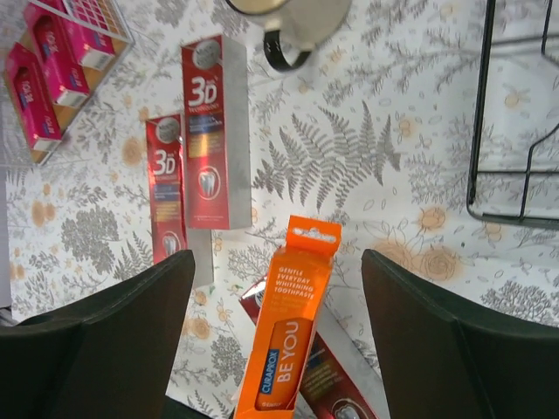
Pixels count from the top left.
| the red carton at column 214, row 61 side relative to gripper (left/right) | left |
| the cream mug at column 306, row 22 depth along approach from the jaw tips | 218 mm |
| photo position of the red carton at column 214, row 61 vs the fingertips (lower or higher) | higher |
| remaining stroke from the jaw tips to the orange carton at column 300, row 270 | 22 mm |
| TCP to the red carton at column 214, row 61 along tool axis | 255 mm |
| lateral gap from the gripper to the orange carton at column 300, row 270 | right by 13 mm |
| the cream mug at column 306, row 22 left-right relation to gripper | right |
